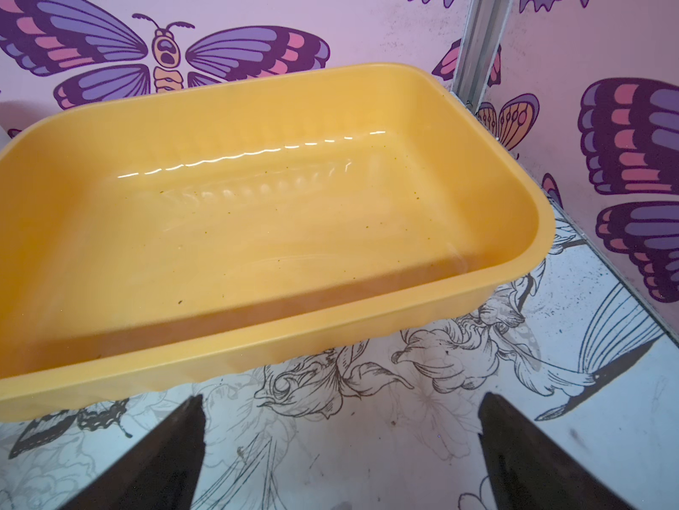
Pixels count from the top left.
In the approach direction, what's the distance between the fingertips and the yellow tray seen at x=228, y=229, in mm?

169 mm in the pointing direction.

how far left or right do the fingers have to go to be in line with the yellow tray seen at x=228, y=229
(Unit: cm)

10.2 cm left, approximately.

